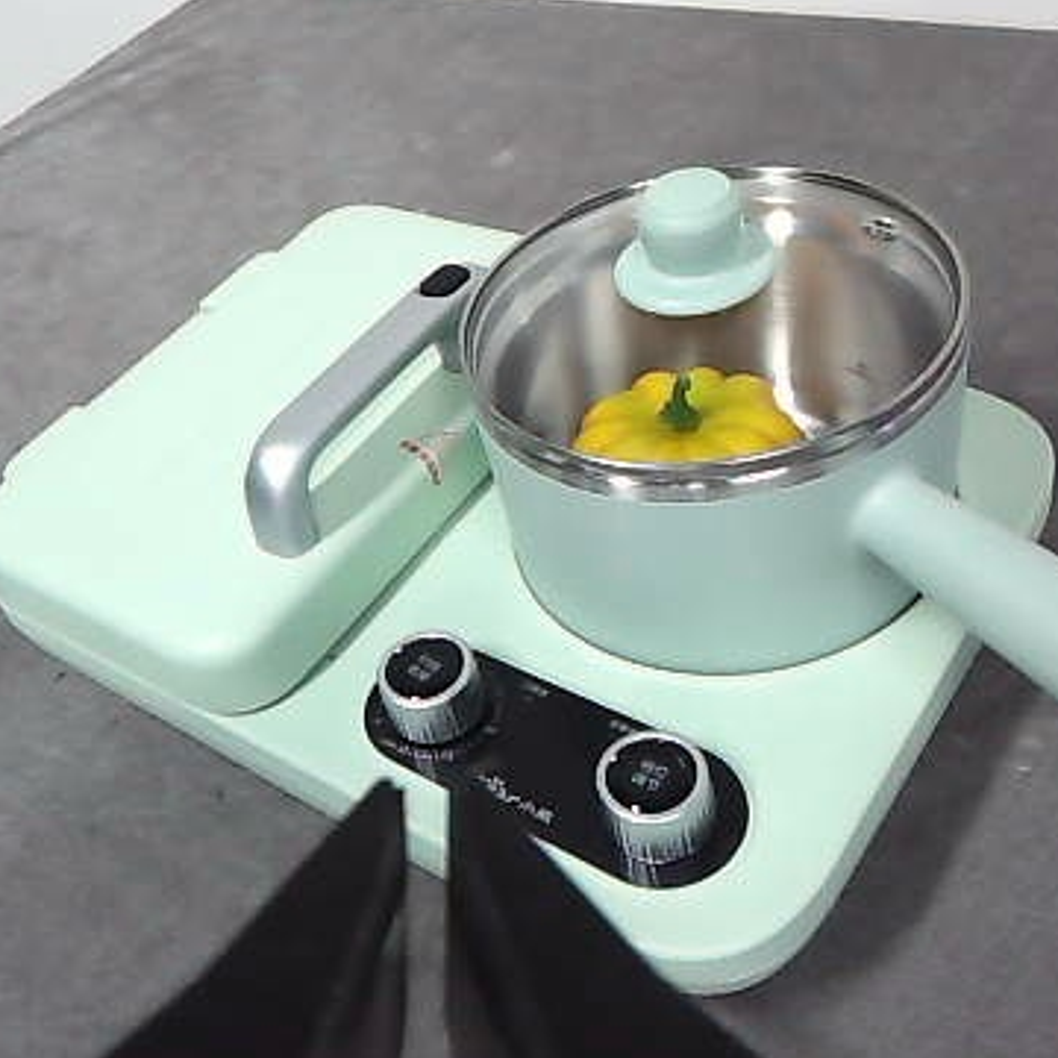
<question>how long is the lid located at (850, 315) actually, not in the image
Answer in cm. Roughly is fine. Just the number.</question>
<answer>15</answer>
